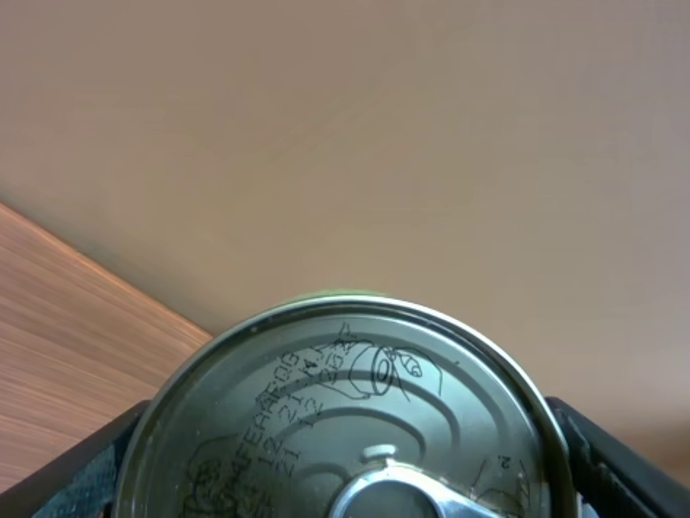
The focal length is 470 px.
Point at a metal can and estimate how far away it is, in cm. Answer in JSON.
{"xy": [350, 409], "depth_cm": 8.2}
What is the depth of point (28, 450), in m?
0.371
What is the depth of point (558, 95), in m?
0.382
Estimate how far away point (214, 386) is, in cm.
8.2
